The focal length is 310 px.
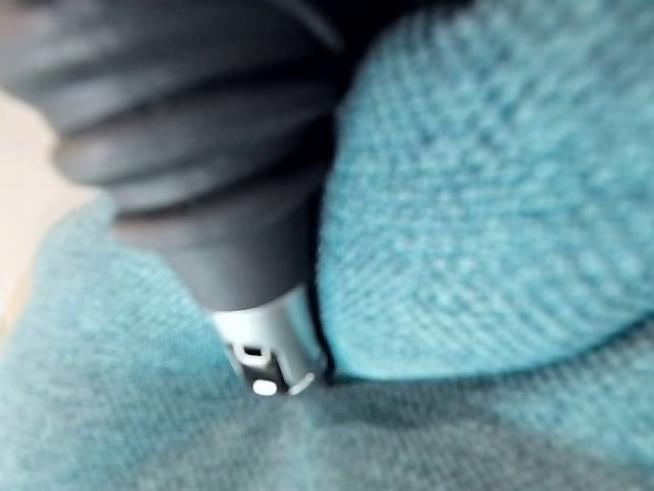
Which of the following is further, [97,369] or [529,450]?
[97,369]

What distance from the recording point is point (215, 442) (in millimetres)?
86

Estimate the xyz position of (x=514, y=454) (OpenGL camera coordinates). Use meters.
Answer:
(0.043, -0.043, -0.067)

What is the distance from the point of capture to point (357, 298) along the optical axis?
0.265 ft

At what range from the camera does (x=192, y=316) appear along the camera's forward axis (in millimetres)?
93

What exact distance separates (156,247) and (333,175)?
1.57 inches

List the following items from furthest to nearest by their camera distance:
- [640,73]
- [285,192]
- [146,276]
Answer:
[146,276]
[285,192]
[640,73]

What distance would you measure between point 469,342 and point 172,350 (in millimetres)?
85

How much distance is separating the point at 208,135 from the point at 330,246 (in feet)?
0.113

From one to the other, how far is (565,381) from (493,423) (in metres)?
0.019

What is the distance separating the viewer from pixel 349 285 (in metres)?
0.078

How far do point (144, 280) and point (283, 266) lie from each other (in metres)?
0.044

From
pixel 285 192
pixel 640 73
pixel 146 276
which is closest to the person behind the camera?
pixel 640 73

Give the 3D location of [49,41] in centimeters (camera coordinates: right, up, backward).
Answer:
(-4.2, 3.4, -4.7)

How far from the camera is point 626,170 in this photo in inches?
1.25

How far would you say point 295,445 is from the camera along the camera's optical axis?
0.081 metres

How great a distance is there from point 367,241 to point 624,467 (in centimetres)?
7.3

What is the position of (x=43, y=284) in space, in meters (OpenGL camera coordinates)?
(-0.087, -0.009, -0.098)

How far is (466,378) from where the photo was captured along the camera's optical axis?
0.262ft

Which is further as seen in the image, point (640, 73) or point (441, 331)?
point (441, 331)

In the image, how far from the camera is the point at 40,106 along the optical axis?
0.056 m

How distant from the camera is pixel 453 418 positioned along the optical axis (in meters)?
0.076
